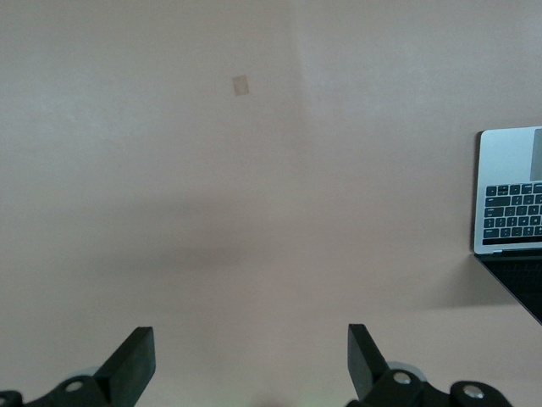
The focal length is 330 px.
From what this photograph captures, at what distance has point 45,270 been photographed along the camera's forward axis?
24.17 inches

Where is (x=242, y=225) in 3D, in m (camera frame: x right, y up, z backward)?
(-0.054, -0.031, -0.577)

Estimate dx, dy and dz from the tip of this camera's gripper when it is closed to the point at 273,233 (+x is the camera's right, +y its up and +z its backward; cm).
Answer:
(0.9, 1.6, -41.3)

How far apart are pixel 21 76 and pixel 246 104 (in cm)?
37.8

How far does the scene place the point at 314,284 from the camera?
0.59 meters

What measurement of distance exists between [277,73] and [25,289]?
0.62 metres

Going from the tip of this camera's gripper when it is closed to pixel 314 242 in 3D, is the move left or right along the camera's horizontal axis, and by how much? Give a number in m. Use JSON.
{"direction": "right", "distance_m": 0.082}

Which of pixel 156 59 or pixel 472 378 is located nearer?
pixel 156 59

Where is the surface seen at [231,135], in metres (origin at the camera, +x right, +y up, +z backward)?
(-0.070, 0.119, -0.545)

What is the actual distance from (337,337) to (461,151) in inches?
15.49

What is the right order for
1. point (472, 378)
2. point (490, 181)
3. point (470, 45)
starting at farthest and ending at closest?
point (472, 378)
point (490, 181)
point (470, 45)

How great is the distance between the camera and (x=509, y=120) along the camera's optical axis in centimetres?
51.9

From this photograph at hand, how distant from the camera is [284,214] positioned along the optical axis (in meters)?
0.57

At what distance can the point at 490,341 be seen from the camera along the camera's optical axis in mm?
602

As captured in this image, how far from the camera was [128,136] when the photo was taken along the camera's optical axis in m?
0.55

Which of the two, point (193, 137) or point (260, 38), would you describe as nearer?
point (260, 38)

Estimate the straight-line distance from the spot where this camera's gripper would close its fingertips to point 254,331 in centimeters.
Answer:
48.8

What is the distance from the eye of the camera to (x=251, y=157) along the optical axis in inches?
21.69

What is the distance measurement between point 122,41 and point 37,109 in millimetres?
189

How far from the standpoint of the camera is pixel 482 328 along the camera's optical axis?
598 mm

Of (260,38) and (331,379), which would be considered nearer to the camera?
(260,38)

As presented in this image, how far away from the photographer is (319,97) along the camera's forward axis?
52.6 cm

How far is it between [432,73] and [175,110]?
0.41m

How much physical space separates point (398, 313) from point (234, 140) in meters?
0.43

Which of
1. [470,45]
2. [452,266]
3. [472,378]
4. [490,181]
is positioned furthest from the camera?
[472,378]

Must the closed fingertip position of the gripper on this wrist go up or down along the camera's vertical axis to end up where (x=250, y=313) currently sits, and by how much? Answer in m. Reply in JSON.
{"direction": "down", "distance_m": 0.136}

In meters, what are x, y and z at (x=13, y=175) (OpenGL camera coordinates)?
(-0.461, 0.057, -0.577)
